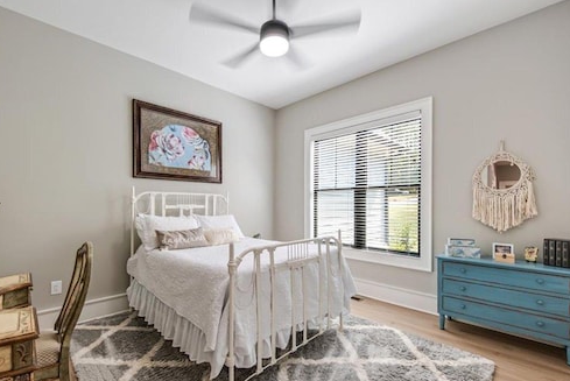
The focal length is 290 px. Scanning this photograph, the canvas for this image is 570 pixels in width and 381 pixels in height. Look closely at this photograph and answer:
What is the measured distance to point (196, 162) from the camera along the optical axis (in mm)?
3728

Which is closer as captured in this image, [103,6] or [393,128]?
[103,6]

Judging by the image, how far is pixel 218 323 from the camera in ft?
5.23

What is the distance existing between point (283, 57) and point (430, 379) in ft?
10.3

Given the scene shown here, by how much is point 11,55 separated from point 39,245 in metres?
1.69

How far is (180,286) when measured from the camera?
2010 mm

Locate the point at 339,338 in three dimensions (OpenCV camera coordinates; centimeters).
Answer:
(48, 131, 247)

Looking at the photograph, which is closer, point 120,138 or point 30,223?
point 30,223

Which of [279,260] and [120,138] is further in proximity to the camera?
[120,138]

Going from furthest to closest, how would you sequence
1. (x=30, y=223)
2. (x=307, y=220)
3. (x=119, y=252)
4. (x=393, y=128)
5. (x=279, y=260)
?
1. (x=307, y=220)
2. (x=393, y=128)
3. (x=119, y=252)
4. (x=30, y=223)
5. (x=279, y=260)

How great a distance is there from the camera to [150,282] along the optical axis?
2423 mm

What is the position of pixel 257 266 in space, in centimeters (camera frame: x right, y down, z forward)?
(-18, 48, 176)

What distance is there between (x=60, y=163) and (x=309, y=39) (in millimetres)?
2688

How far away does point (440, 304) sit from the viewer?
277 cm

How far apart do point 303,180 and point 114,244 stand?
2.75 meters

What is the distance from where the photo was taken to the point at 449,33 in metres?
3.03

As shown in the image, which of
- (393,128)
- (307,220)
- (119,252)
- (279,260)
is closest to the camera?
(279,260)

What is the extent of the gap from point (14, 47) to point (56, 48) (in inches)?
12.7

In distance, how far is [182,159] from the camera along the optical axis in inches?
141

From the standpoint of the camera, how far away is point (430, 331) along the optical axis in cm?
271

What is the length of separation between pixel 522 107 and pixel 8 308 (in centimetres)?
420

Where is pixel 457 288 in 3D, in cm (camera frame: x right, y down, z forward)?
(157, 91, 268)

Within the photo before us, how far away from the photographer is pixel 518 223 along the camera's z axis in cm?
268
